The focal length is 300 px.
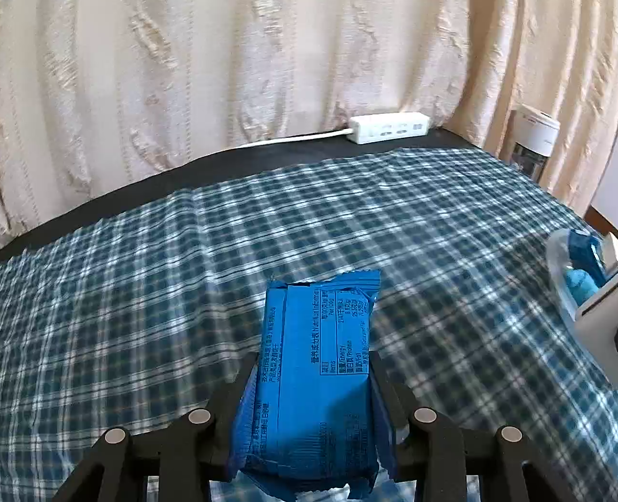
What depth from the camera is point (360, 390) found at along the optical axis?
97 mm

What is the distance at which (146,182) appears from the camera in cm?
40.8

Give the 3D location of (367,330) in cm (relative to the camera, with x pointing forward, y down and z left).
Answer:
(11.3, 3.1, -2.3)

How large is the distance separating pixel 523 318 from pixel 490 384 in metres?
0.084

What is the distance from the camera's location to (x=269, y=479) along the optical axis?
0.081m

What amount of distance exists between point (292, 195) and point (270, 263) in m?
0.121

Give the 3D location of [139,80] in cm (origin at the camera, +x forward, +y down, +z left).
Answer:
(31.1, -24.2, 23.2)

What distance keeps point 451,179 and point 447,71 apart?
29.6 cm

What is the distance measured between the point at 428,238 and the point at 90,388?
348 mm

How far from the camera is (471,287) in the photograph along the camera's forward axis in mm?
242

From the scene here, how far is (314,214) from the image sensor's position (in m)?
0.327

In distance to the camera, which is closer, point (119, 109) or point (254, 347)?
point (254, 347)

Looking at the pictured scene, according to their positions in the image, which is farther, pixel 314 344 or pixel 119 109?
pixel 119 109

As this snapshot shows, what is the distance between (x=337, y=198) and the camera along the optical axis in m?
0.352

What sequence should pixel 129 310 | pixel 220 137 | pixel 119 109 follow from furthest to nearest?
pixel 220 137 → pixel 119 109 → pixel 129 310

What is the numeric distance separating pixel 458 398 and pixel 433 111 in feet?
1.915

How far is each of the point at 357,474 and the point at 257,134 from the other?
47.2 cm

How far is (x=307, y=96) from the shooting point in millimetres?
444

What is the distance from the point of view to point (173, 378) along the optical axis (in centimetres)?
18.1

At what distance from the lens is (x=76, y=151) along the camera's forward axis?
0.313 meters

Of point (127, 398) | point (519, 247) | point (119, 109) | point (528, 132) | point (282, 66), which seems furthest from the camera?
point (528, 132)

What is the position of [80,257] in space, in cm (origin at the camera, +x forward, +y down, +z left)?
(28.6, 0.0, 28.2)

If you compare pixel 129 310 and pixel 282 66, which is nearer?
pixel 129 310
